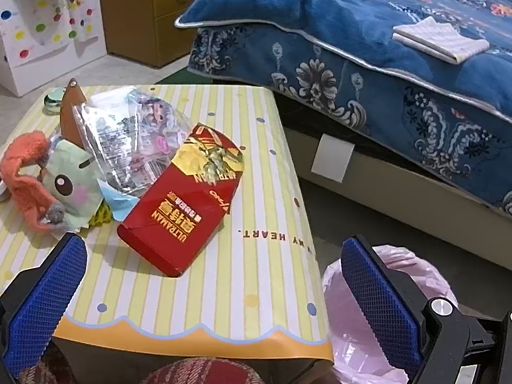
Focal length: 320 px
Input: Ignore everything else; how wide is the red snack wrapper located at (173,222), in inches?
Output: Approximately 3.1 inches.
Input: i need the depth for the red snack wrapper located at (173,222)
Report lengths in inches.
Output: 12.2 inches.
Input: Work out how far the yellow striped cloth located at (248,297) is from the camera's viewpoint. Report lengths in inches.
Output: Around 11.3 inches.
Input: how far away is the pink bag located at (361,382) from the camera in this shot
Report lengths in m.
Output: Roughly 0.316 metres.
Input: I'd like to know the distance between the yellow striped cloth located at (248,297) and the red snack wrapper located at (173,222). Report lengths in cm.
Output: Roughly 10.5 centimetres in a straight line.
